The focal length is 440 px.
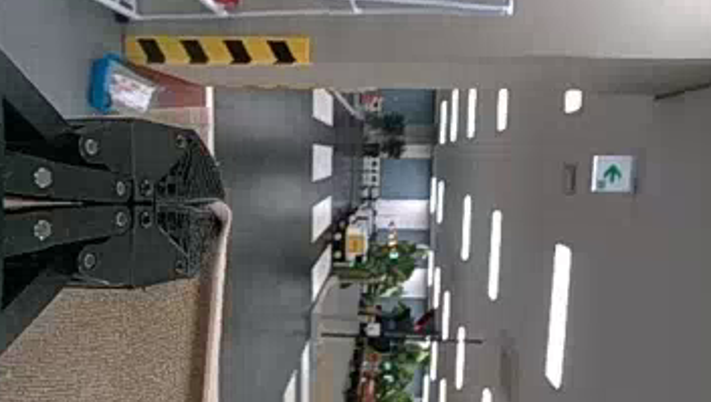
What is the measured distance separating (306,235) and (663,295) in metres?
4.435

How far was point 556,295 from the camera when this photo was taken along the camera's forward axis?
3814 millimetres

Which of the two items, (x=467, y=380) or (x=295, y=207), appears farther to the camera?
(x=467, y=380)

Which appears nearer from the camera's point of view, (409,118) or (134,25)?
(134,25)

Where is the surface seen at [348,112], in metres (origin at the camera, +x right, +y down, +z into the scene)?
(-0.167, -2.171, 10.718)

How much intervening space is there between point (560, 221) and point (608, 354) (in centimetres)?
128.2

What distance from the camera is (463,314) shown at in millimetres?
8618

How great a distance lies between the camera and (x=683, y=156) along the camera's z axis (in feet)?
7.305

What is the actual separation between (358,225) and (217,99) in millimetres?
6372

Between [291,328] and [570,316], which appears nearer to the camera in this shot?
[570,316]

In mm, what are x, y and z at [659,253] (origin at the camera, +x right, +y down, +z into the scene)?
(1729, 299, 2412)

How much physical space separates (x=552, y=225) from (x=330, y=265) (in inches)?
205.57

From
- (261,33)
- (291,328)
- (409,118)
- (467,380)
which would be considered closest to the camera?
(261,33)

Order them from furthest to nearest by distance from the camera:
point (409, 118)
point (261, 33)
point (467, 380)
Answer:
point (409, 118), point (467, 380), point (261, 33)

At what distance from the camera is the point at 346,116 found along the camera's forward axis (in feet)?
33.954

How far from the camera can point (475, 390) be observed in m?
7.057

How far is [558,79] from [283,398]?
173.56 inches

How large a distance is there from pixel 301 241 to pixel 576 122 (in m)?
3.650

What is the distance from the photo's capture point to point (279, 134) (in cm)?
456.6

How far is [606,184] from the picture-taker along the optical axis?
8.689 feet

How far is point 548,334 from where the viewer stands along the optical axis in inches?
160.15

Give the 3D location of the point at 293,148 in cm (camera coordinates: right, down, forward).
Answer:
(-72.5, -62.2, 521.4)

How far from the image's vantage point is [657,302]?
7.915 feet
